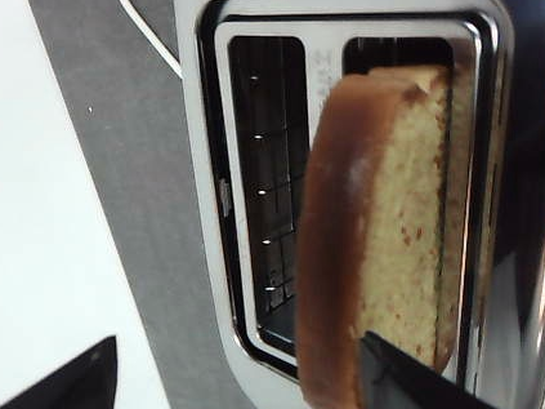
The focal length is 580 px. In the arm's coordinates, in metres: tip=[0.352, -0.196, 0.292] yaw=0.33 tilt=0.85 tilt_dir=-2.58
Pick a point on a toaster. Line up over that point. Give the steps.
Toaster: pixel (528, 8)
Going straight down, the gripper lands at: (351, 283)
Gap right in the picture ≈ 0.008 m
Gap up in the picture ≈ 0.064 m
Picture right, in the arm's axes = (cos(yaw), sin(yaw)) = (cos(0.33), sin(0.33)) = (0.946, 0.324)
Picture up, in the arm's axes = (-sin(yaw), cos(yaw)) = (-0.324, 0.946)
Move = gap right × picture right + gap up × picture up = 0.008 × (0.946, 0.324) + 0.064 × (-0.324, 0.946) = (-0.013, 0.063) m
New position = tip + move = (0.352, -0.196) + (-0.013, 0.063) = (0.339, -0.133) m
Distance to move = √((-0.013)² + 0.063²) = 0.064 m
Lined up before the move (within 0.02 m)? 0.064 ≥ 0.02, so no
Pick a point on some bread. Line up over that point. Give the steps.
Bread: pixel (371, 239)
Going straight down, the gripper lands at: (351, 283)
Gap right in the picture ≈ 0.001 m
Gap up in the picture ≈ 0.011 m
Picture right, in the arm's axes = (cos(yaw), sin(yaw)) = (cos(0.33), sin(0.33)) = (0.946, 0.324)
Picture up, in the arm's axes = (-sin(yaw), cos(yaw)) = (-0.324, 0.946)
Move = gap right × picture right + gap up × picture up = 0.001 × (0.946, 0.324) + 0.011 × (-0.324, 0.946) = (-0.003, 0.011) m
New position = tip + move = (0.352, -0.196) + (-0.003, 0.011) = (0.349, -0.185) m
Distance to move = √((-0.003)² + 0.011²) = 0.011 m
Lined up before the move (within 0.02 m)? 0.011 < 0.02, so yes
